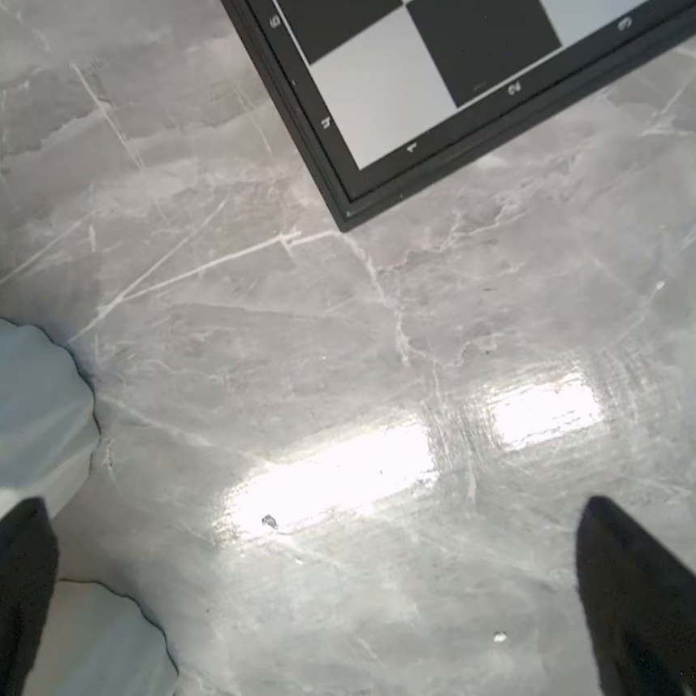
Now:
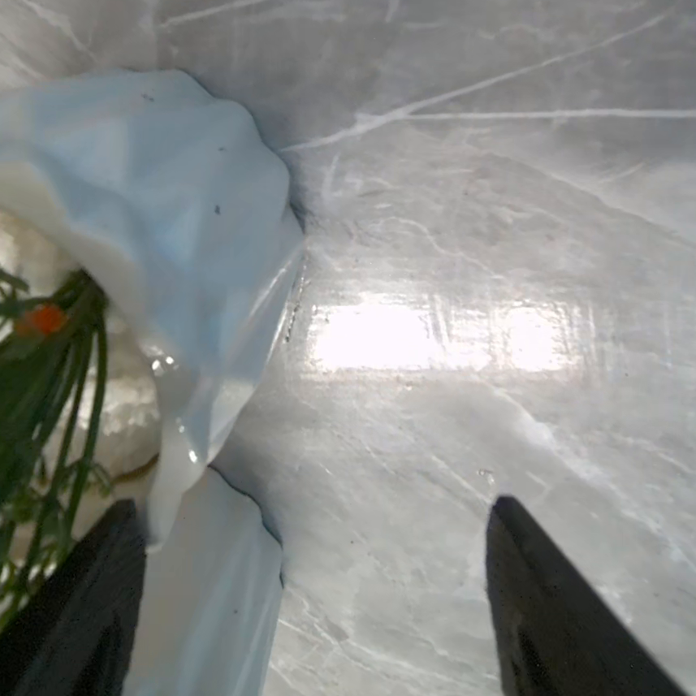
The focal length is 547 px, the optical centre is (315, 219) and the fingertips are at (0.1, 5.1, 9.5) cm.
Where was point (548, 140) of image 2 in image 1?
[201, 285]
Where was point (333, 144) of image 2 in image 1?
[91, 329]
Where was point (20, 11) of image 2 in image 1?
out of view
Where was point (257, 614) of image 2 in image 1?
[126, 681]
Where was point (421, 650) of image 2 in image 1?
[292, 692]
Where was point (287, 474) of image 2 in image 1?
[146, 569]
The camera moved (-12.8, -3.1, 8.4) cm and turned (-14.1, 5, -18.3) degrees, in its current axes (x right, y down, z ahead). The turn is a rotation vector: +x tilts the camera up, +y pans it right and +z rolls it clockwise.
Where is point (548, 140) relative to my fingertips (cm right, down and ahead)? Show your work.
Match in image 1: (201, 285)
Lens distortion: small
With the camera's turn undone = (201, 285) rotated by (14.1, -5, 18.3) degrees = (156, 103)
Parallax in x = 156 - 548 = -392 px
Pixels from centre = 156 - 315 = -159 px
Depth = (focal length × move right - pixels from centre × move ahead) / parallax = (547 × (-12.8) - (-159) × 8.4) / (-392) = (-7001.6 - (-1335.6)) / (-392) = -5666 / (-392) = 14.5 cm
Right of the camera ≈ 6.1 cm
Down from the camera ≈ -1.9 cm
From the fingertips = (right, down, depth) - fingertips = (6.1, -1.9, 14.5) - (0.1, 5.1, 9.5) = (6.0, -7.0, 5.0) cm
Between the fingers? no
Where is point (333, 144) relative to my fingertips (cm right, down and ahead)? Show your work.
Match in image 1: (91, 329)
Lens distortion: small
With the camera's turn undone = (91, 329) rotated by (14.1, -5, 18.3) degrees = (32, 110)
Parallax in x = 32 - 333 = -301 px
Pixels from centre = 32 - 315 = -283 px
Depth = (focal length × move right - pixels from centre × move ahead) / parallax = (547 × (-12.8) - (-283) × 8.4) / (-301) = (-7001.6 - (-2377.2)) / (-301) = -4624.4 / (-301) = 15.4 cm
Right of the camera = (x - centre x) × depth / focal length = (333 - 315) × 15.4 / 547 = 0.5 cm
Down from the camera = (y - centre y) × depth / focal length = (144 - 219) × 15.4 / 547 = -2.1 cm
From the fingertips = (right, down, depth) - fingertips = (0.5, -2.1, 15.4) - (0.1, 5.1, 9.5) = (0.4, -7.2, 5.9) cm
Between the fingers? no
